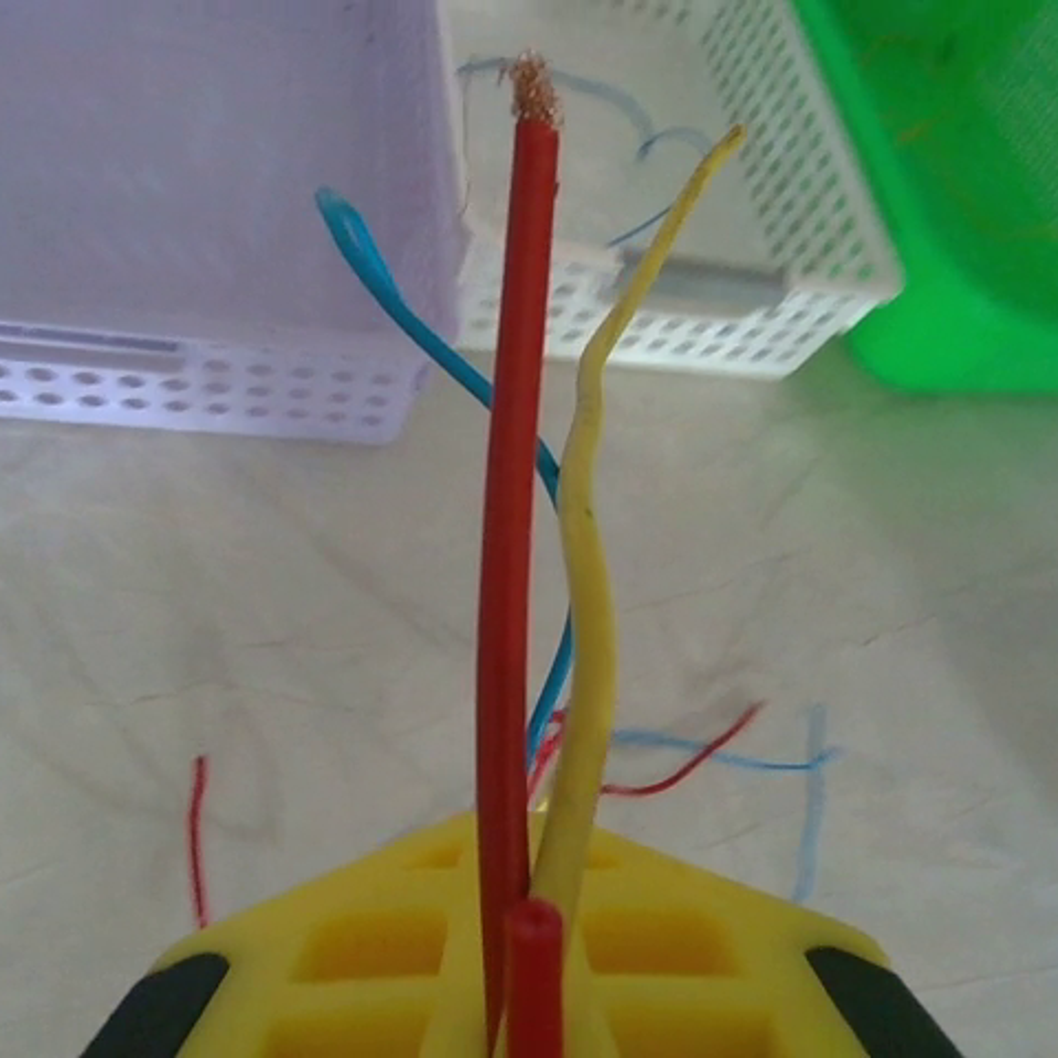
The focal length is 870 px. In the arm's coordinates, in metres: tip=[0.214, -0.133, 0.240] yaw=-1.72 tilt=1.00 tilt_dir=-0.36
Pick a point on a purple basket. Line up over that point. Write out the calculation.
Purple basket: at (69, 230)
Spot straight below the gripper: (297, 968)
Offset right in the picture ≈ -0.130 m
Offset up in the picture ≈ 0.286 m
Picture right, in the arm's axes = (cos(yaw), sin(yaw)) = (cos(-1.72), sin(-1.72)) = (-0.149, -0.989)
Picture up, in the arm's axes = (-sin(yaw), cos(yaw)) = (0.989, -0.149)
Move = offset right × picture right + offset up × picture up = -0.130 × (-0.149, -0.989) + 0.286 × (0.989, -0.149) = (0.302, 0.086) m
New position = tip + move = (0.214, -0.133) + (0.302, 0.086) = (0.516, -0.047) m
Distance to move = √(0.302² + 0.086²) = 0.314 m
Already lined up (within 0.02 m)? 0.314 ≥ 0.02, so no
